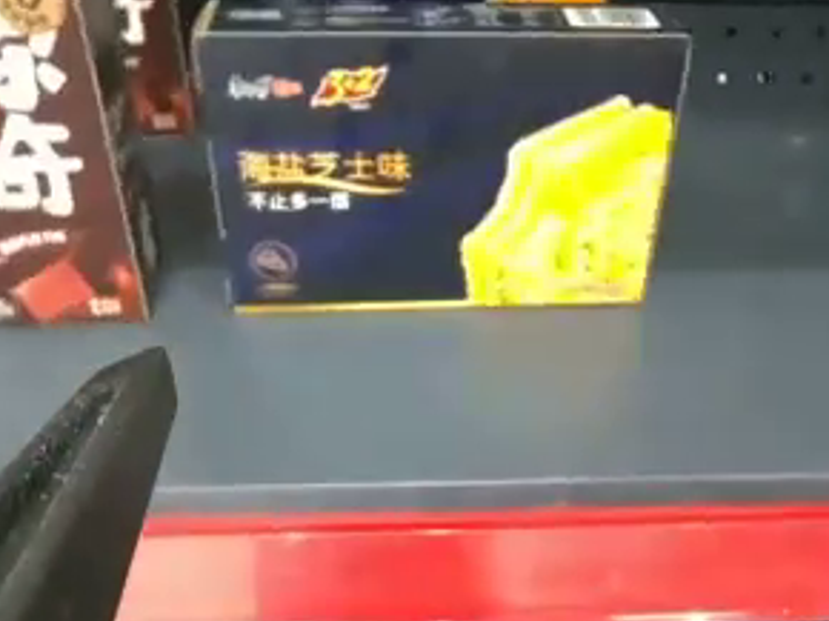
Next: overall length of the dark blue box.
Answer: 15.7 cm
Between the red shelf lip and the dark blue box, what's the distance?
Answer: 13.4 cm
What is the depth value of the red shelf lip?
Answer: 28.8 cm
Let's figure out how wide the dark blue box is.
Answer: 10.3 cm
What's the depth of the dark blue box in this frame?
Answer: 31.8 cm
